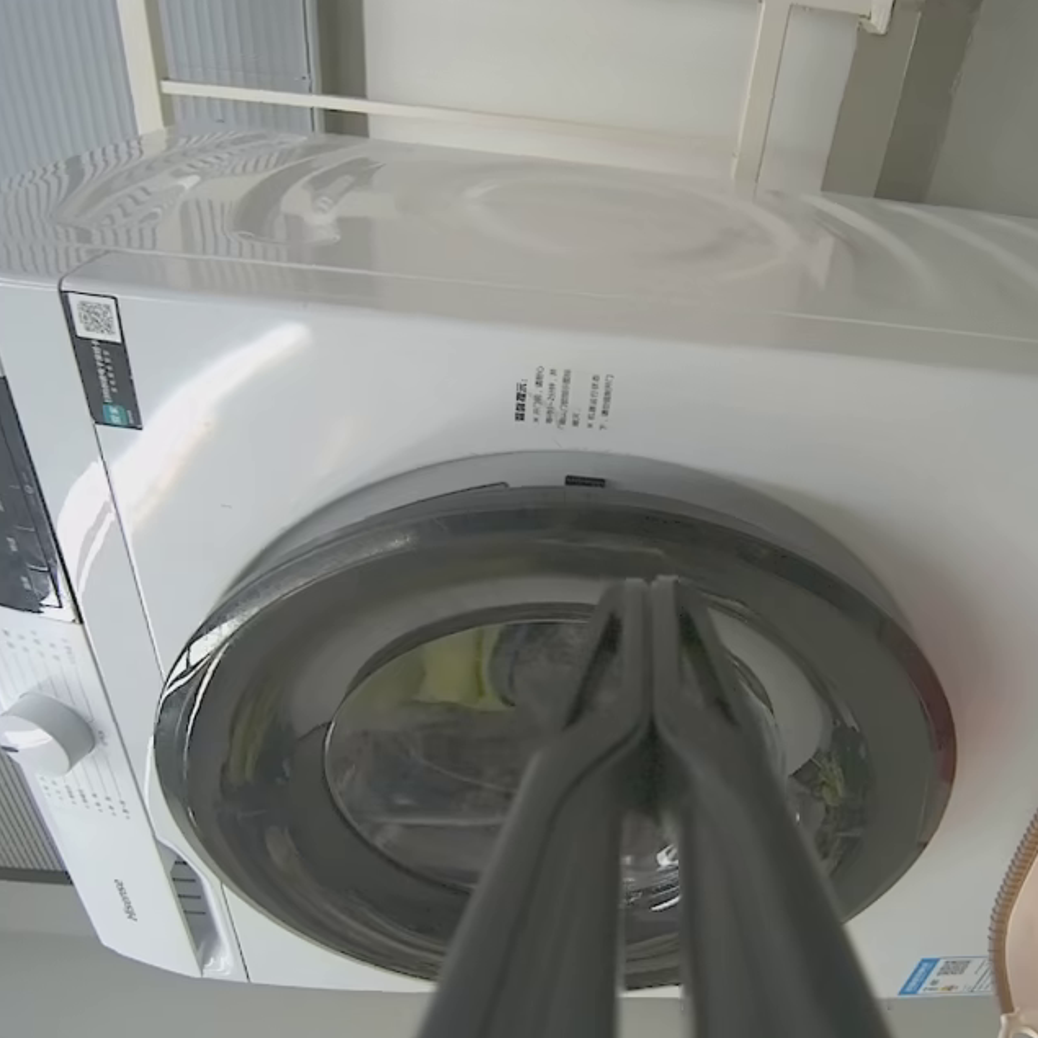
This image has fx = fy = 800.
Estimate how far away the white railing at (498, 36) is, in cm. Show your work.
True size ≈ 72.5 cm
Opposite edges: (121, 36), (785, 36)
Size in pixels = 785 - 121 = 664 px
Depth = focal length · true size / size in pixels = 800 · 72.5 / 664 = 87.3 cm
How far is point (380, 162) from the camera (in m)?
0.56
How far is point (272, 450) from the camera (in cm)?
37.4
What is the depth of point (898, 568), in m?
0.42
